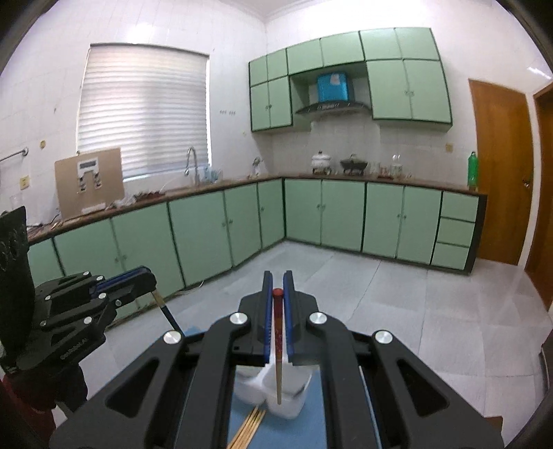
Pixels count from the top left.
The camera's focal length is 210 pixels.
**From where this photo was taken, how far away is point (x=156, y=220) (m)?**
The depth is 1.26 m.

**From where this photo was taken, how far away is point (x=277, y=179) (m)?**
The depth is 2.25 m.

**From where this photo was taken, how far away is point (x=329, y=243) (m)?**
The depth is 2.19 m.

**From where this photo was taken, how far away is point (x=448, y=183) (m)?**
The depth is 1.57 m.

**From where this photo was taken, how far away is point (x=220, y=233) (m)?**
The depth is 1.70 m.

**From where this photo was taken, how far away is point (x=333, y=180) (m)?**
The depth is 1.96 m.

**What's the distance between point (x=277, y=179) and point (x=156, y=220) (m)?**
I get 1.36 m.

